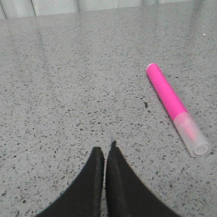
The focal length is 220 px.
[INFO] left or right from the jaws to the pen near (x=177, y=109): right
[INFO] end effector approach offset of the pen near (x=177, y=109) (cm): 8
